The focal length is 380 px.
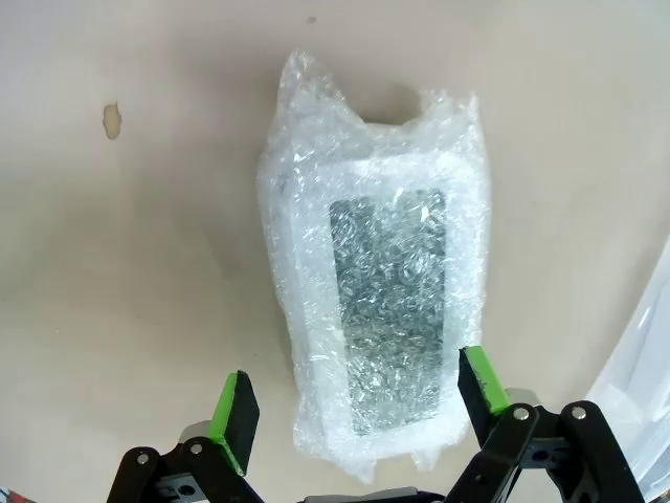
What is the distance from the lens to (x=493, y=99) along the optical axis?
0.17 metres

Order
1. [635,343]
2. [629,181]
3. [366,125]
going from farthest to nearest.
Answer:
[635,343] → [629,181] → [366,125]

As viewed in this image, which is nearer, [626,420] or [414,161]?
[414,161]

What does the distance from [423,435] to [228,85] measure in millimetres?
187

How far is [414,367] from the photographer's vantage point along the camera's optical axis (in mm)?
152

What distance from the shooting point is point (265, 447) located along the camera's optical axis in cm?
22.7

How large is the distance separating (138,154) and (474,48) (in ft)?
0.54

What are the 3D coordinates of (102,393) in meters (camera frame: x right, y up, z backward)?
(-0.144, -0.086, -0.194)

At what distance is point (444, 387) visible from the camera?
15.9cm

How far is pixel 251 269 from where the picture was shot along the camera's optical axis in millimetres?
180

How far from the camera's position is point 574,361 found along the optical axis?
0.25 m

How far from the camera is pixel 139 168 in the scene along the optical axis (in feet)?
0.50

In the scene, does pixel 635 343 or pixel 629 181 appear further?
pixel 635 343

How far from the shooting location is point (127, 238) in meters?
0.16

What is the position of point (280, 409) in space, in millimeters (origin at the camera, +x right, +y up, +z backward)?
(-32, -93, -216)

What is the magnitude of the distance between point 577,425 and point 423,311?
0.07 meters

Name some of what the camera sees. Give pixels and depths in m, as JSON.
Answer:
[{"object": "bubble-wrapped clock", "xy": [376, 304], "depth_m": 0.138}]

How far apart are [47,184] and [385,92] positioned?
0.17 metres
